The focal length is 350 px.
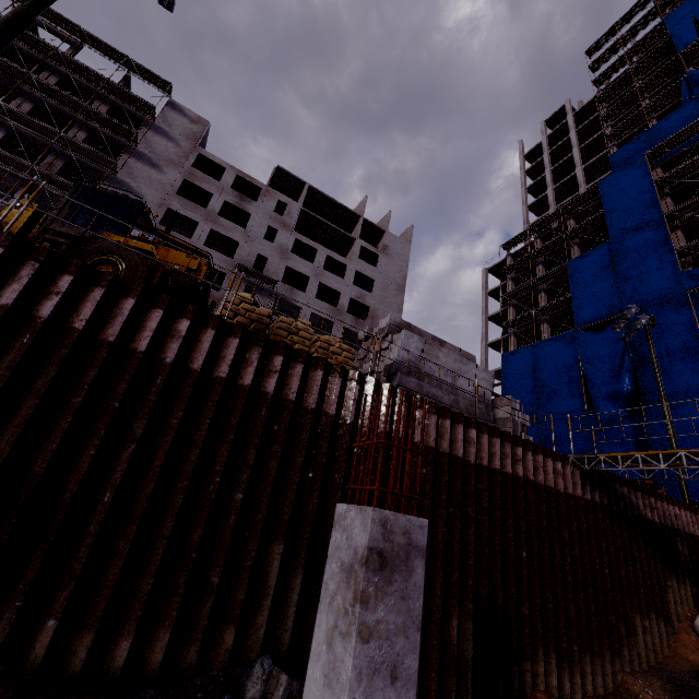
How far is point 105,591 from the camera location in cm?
513

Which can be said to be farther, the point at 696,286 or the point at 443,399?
the point at 696,286

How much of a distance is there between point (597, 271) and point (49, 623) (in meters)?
40.1

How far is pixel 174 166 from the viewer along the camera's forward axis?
34.2 m

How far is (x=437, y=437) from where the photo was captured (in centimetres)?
942

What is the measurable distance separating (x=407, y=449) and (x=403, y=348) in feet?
22.7

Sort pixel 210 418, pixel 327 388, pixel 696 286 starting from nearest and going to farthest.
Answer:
1. pixel 210 418
2. pixel 327 388
3. pixel 696 286

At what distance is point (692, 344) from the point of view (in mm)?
24203

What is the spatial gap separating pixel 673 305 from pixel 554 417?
12.1 metres

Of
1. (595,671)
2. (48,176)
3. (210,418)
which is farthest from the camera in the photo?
(48,176)

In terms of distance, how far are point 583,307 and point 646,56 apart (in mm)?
35163

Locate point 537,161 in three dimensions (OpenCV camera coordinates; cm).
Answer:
(2938, -2938, 5450)

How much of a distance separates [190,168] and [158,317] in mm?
35528

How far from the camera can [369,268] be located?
4341 centimetres

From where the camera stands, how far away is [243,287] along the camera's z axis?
111 ft

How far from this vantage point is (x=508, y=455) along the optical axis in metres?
10.4

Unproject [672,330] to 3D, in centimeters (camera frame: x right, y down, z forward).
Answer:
(2362, -140, 2558)

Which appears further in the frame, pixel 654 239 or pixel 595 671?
pixel 654 239

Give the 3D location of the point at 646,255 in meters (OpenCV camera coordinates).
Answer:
(24.74, -7.88, 29.16)

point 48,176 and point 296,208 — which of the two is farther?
point 296,208

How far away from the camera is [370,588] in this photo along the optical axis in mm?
2629

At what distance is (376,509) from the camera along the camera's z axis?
112 inches

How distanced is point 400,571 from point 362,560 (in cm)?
35
